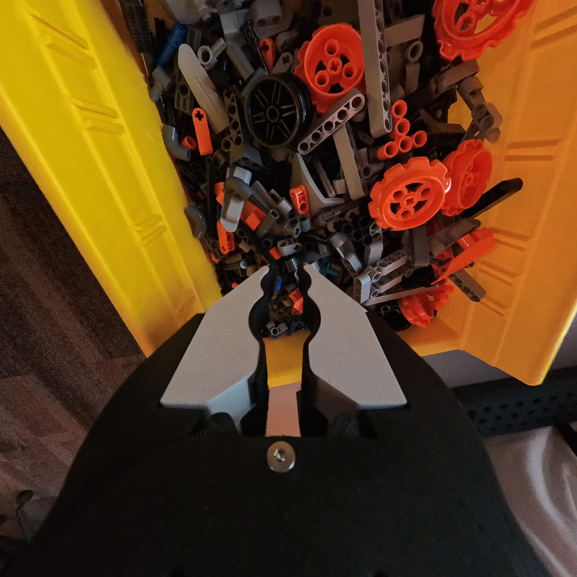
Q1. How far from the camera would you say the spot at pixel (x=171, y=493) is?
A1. 4.5 cm or so.

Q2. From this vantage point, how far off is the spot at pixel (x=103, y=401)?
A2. I'd say 121.2 cm.

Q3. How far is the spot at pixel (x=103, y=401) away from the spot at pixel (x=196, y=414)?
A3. About 155.7 cm, straight-line.

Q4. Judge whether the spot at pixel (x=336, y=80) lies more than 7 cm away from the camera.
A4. Yep.

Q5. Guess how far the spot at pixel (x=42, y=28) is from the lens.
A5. The spot at pixel (x=42, y=28) sits about 8.0 cm away.

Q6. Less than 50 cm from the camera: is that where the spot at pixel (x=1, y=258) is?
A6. Nope.

